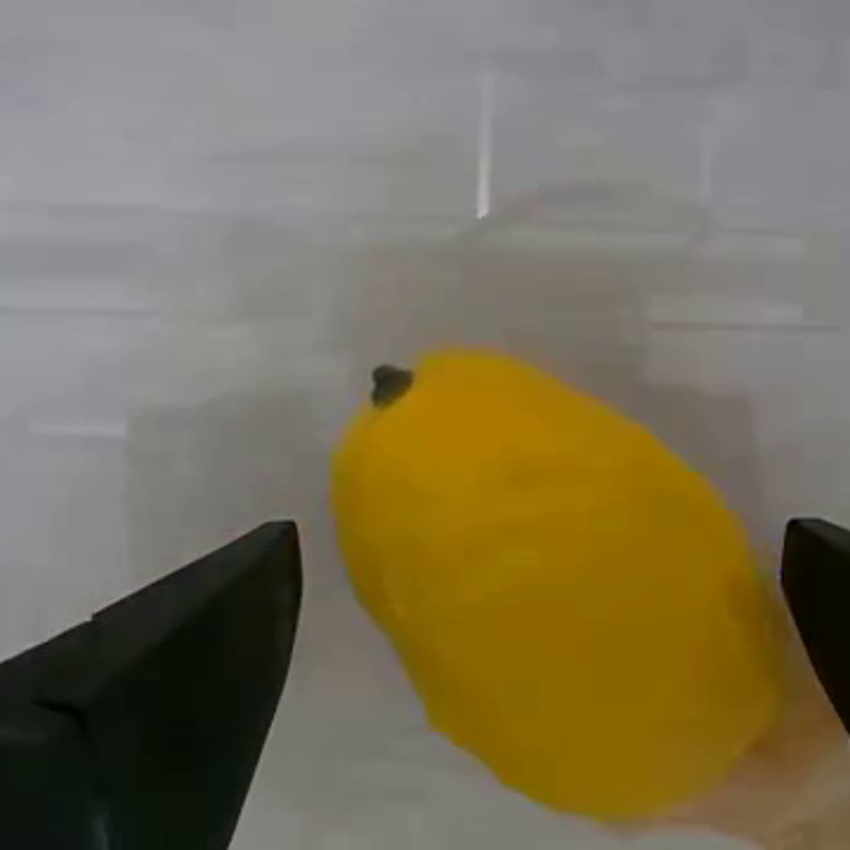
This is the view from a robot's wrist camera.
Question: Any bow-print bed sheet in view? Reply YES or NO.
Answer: NO

